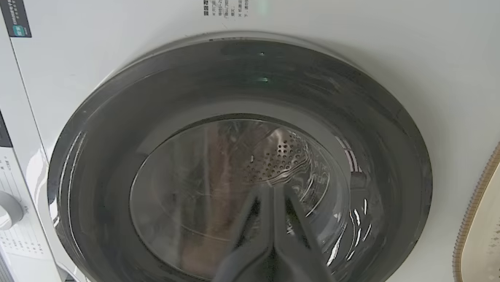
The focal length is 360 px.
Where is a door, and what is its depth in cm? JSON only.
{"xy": [102, 164], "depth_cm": 39.5}
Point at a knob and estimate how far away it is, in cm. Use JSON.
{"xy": [0, 209], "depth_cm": 45.2}
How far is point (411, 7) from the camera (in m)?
0.361
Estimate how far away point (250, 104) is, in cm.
38.1
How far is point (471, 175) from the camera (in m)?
0.466
